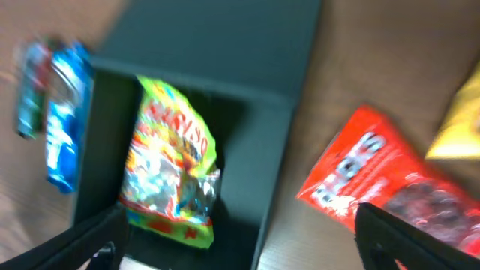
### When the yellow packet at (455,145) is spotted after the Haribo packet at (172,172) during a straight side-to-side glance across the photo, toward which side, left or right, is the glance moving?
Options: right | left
right

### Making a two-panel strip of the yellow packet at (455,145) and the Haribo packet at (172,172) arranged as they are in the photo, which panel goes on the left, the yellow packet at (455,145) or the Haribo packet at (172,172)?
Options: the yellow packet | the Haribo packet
the Haribo packet

